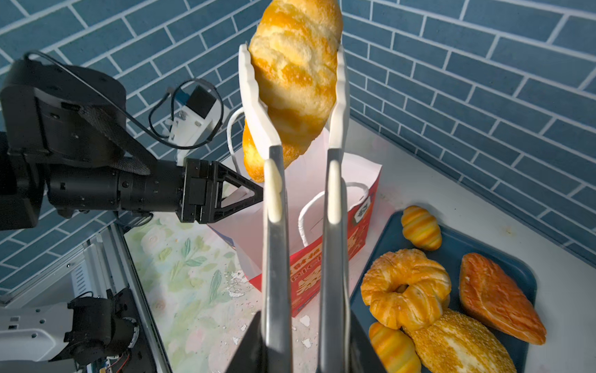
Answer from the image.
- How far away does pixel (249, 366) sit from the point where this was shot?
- That's 6.3 cm.
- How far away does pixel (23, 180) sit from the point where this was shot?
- That's 18.6 cm.
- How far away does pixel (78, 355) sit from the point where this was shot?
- That's 38.1 cm.
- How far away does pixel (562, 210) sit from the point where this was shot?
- That's 42.3 cm.
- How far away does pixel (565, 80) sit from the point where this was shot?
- That's 32.8 cm.
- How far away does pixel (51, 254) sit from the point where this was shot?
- That's 62.4 cm.
